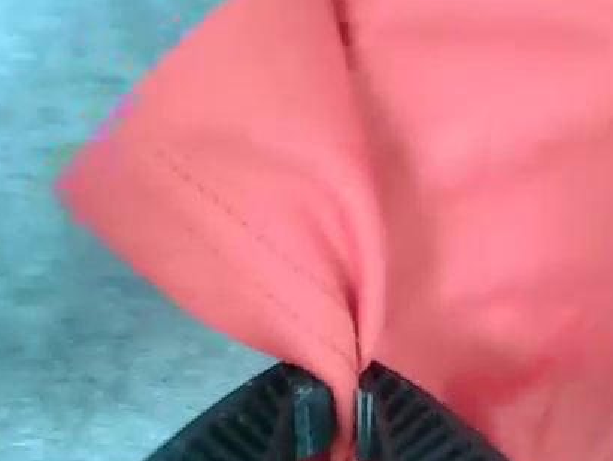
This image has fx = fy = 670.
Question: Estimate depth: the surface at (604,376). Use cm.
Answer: 15.9 cm

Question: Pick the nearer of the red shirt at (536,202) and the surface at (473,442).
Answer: the surface at (473,442)

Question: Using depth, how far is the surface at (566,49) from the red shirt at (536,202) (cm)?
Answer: 3.3 cm

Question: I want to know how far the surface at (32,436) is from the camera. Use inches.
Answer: 7.2 in

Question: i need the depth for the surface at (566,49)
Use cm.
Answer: 14.0 cm

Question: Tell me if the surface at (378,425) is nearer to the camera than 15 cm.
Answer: yes

